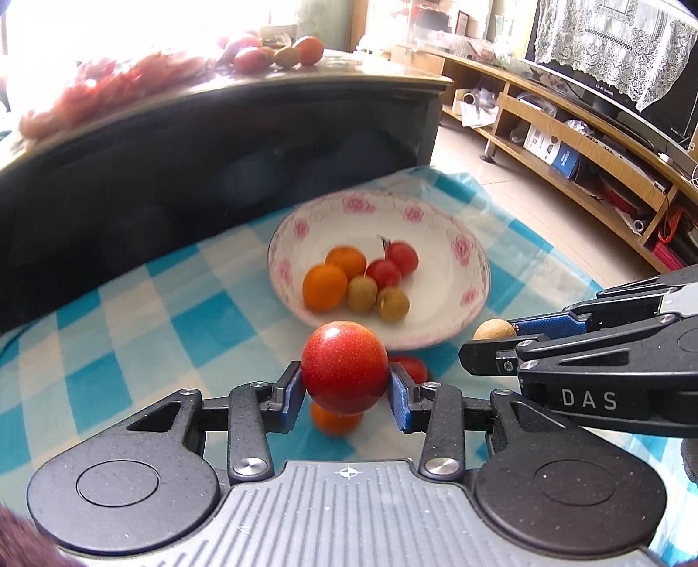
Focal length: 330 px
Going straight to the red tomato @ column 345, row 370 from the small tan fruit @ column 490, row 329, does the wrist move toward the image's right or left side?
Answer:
left
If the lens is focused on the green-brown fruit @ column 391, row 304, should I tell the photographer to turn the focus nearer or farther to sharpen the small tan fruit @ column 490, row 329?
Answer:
nearer
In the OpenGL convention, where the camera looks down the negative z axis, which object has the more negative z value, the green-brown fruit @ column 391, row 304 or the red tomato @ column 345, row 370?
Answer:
the green-brown fruit
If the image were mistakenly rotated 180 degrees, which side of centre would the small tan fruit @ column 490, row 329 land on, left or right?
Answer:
left
